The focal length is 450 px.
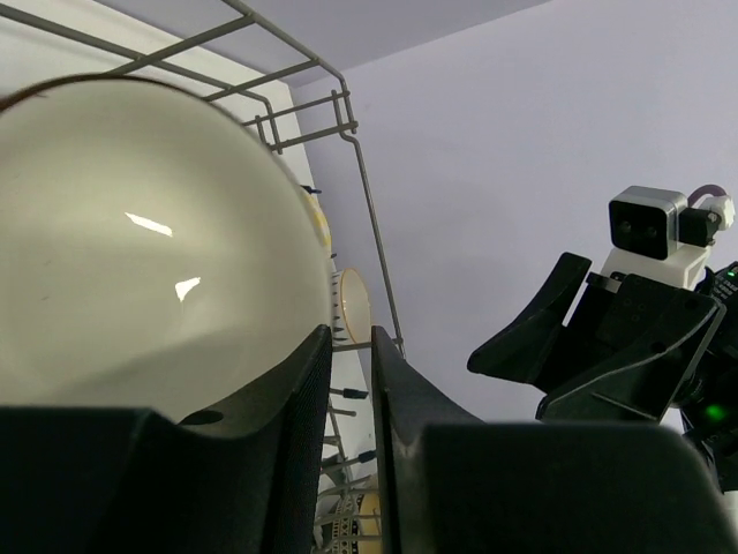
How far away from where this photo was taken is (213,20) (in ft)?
1.408

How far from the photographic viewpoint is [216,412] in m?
0.077

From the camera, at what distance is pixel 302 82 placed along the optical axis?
68.9cm

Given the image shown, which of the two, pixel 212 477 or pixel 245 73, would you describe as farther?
pixel 245 73

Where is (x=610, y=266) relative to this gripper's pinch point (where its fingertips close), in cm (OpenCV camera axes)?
(18.4, -2.8, 17.9)

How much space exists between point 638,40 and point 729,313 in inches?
17.46

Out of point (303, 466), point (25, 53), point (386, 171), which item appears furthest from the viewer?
point (386, 171)

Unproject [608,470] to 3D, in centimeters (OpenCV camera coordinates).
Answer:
(1.7, 1.3, 3.1)

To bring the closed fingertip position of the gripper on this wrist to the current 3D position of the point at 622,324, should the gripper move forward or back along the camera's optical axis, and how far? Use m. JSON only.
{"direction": "forward", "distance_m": 0.151}

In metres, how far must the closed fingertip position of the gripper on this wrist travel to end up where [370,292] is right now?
0.608

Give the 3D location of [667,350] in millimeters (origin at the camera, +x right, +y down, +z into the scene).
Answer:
(171, 40, 254)

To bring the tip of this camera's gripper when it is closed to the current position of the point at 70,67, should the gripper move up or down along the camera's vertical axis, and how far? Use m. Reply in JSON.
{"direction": "up", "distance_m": 0.166}

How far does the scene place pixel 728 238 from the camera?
0.595 m

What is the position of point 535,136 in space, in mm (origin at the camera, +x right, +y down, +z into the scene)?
(241, -205, 642)

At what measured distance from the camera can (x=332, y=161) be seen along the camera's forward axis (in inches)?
28.44

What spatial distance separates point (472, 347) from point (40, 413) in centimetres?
73.4

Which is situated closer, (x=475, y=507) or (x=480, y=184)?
(x=475, y=507)

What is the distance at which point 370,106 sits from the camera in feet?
2.264

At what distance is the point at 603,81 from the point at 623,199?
39.6cm

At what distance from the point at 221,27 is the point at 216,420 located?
219 mm

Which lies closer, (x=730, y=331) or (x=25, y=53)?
(x=25, y=53)

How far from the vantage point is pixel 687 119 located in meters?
0.591

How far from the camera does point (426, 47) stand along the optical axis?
651 millimetres

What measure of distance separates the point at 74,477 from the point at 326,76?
0.741 meters

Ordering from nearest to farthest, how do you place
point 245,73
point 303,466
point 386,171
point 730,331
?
1. point 303,466
2. point 730,331
3. point 245,73
4. point 386,171

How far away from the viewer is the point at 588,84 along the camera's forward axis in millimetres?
610

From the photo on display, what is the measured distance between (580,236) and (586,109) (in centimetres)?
17.6
